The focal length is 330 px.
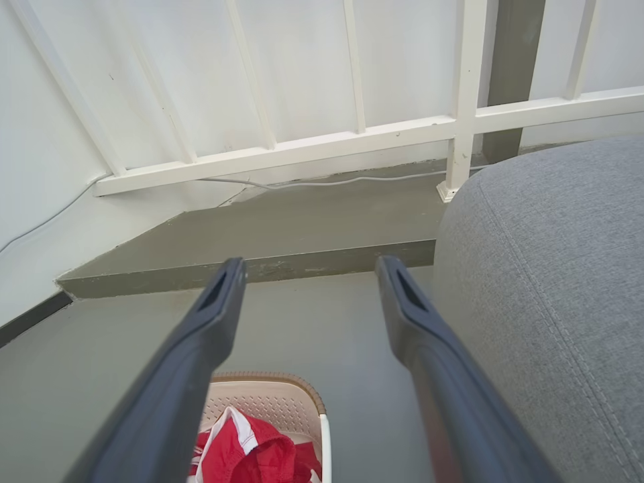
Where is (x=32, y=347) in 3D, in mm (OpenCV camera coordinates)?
(-705, 260, 739)

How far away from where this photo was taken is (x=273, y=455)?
16.22 inches

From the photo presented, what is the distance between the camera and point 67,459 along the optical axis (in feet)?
1.72

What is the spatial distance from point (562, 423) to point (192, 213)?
3.068 ft

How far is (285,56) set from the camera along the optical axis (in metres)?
0.83

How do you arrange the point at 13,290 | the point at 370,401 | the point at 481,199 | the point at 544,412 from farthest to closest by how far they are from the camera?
the point at 13,290, the point at 370,401, the point at 481,199, the point at 544,412

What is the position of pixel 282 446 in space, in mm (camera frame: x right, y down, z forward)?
(-51, 269, 425)

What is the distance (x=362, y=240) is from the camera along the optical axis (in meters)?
0.73

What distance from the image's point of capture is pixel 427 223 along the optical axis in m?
0.73

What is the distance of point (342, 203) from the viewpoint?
0.85 m

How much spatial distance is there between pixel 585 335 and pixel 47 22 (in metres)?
0.97

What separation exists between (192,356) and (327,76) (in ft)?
3.00

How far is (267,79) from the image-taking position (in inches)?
33.90

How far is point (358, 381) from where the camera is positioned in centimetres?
55.9

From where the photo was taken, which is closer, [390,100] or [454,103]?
[454,103]

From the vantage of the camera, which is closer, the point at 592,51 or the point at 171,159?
the point at 592,51

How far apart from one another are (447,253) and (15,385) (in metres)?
0.92

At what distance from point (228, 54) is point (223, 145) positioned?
0.811 ft

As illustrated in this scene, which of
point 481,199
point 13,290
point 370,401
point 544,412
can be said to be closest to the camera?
point 544,412

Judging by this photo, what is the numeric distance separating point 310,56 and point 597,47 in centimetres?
60.6

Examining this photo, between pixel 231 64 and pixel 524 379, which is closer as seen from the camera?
pixel 524 379

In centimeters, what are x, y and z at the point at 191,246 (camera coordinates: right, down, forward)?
(-33.1, 1.3, 81.9)

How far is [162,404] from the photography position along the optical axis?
62 mm
